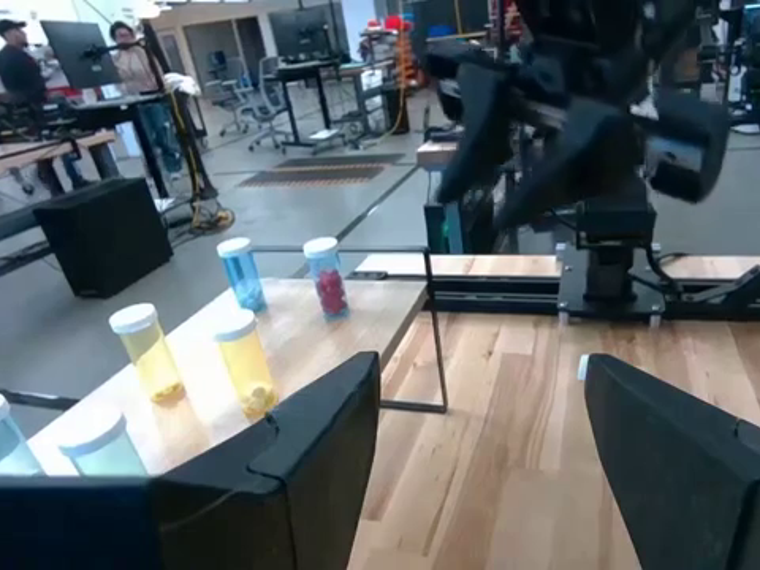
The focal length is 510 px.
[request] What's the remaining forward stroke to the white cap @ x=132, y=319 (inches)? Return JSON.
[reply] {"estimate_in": 7.6}
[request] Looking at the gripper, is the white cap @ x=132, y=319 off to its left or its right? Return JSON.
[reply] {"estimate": "left"}
